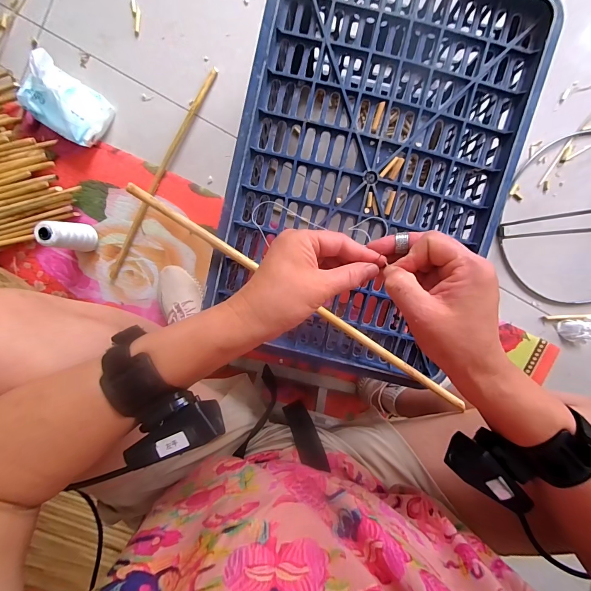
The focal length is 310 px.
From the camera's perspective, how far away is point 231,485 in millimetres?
289

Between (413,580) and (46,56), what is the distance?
0.891 meters

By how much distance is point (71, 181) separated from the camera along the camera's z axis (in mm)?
628

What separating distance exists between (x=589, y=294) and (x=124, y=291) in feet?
3.382

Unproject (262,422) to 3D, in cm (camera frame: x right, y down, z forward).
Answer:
(-4.8, 18.4, 44.2)

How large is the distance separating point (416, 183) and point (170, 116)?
0.526 meters

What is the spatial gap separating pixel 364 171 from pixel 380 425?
0.357m

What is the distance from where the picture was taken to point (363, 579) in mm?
196

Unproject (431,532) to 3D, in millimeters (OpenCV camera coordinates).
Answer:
(119, 208, 268)

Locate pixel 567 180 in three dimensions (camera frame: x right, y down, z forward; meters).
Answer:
(0.567, -0.239, 0.638)

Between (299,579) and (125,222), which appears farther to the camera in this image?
(125,222)

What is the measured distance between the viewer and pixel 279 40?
1.183 feet

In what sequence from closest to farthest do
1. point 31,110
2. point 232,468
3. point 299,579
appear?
1. point 299,579
2. point 232,468
3. point 31,110

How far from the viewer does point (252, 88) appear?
1.163 ft

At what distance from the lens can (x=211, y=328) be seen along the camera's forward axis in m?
0.224

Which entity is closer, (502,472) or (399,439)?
(502,472)

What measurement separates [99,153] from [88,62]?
0.171 metres

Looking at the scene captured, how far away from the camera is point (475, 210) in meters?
0.382

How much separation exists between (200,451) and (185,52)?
0.725 m

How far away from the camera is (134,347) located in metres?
0.222

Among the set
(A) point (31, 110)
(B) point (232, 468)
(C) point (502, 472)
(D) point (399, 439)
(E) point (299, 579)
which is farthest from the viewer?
(A) point (31, 110)

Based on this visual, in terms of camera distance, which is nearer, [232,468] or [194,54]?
[232,468]

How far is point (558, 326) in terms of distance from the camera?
679 millimetres
